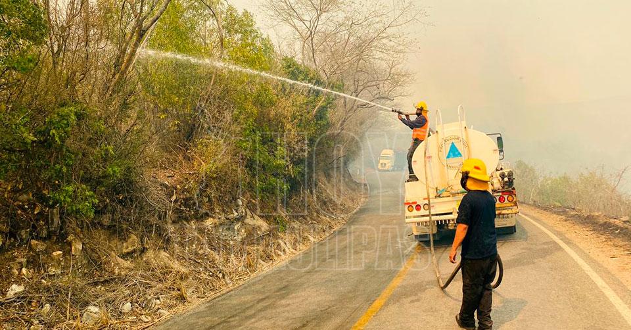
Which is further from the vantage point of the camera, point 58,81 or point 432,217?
point 432,217

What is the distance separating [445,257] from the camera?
372 inches

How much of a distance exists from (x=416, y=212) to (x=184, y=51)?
6.77 metres

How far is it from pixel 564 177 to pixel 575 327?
54.0 meters

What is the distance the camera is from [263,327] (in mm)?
6062

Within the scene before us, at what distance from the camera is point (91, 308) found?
20.8ft

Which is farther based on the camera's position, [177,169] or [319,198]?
[319,198]

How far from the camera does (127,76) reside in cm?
782

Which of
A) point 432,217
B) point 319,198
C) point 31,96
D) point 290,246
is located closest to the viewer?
point 31,96

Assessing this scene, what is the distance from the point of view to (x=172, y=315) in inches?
280

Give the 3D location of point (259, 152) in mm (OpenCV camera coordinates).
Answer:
(-1581, -365, 12617)

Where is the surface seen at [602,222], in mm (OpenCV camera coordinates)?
(8375, 1679, 12938)

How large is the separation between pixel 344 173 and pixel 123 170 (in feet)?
83.8

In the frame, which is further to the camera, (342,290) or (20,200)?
(342,290)

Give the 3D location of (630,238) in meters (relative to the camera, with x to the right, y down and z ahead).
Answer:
(7.30, 1.70, 10.28)

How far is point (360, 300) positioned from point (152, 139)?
503 cm

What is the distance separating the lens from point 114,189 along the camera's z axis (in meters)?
7.83

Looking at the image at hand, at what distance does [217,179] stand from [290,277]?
10.5 ft

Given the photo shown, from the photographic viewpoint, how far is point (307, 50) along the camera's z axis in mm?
21641

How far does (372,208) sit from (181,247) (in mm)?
15088

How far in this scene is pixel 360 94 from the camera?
1032 inches

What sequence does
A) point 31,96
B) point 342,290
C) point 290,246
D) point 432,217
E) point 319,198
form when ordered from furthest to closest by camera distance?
point 319,198 → point 290,246 → point 432,217 → point 342,290 → point 31,96

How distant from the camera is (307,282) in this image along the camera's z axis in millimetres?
8523
